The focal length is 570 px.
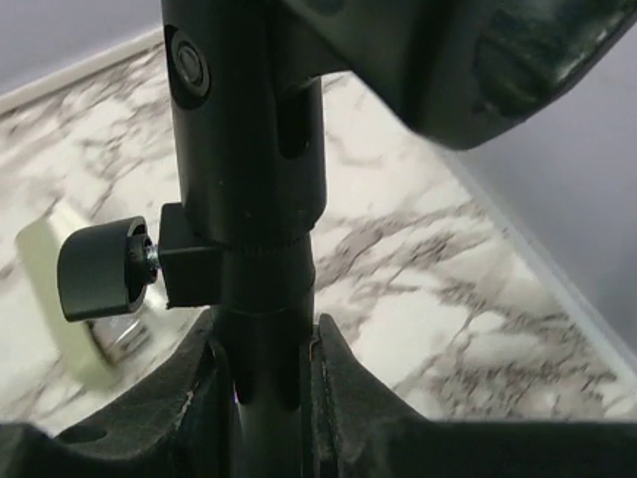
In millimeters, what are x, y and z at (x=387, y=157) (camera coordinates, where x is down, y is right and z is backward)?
(-46, 39, -329)

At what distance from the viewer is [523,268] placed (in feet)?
0.92

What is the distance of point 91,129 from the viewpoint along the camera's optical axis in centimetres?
37.7

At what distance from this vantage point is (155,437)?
0.237ft

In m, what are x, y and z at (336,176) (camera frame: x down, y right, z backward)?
(-0.035, 0.010, -0.327)

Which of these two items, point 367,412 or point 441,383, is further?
point 441,383

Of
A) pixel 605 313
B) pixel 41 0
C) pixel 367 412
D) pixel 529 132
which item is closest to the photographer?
pixel 367 412

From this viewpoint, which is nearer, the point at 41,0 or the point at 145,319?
the point at 145,319

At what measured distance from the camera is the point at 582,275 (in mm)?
274

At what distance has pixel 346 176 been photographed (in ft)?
1.07

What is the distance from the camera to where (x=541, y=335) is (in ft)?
0.86

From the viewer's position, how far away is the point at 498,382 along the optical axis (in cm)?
25.4

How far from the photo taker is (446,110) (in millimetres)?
58

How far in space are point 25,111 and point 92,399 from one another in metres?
0.23

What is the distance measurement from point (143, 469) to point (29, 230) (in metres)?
0.28

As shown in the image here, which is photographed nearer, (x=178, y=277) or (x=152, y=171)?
(x=178, y=277)

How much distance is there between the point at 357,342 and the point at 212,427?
167 mm

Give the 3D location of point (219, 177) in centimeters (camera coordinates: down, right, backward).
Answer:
(-1.0, -1.6, -9.0)

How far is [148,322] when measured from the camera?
0.894 feet

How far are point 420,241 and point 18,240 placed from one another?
213 millimetres

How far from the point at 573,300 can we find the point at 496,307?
3.5 centimetres

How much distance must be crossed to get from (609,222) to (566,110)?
0.05 meters

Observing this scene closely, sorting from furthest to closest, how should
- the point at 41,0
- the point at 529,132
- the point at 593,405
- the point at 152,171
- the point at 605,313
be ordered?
1. the point at 41,0
2. the point at 152,171
3. the point at 529,132
4. the point at 605,313
5. the point at 593,405
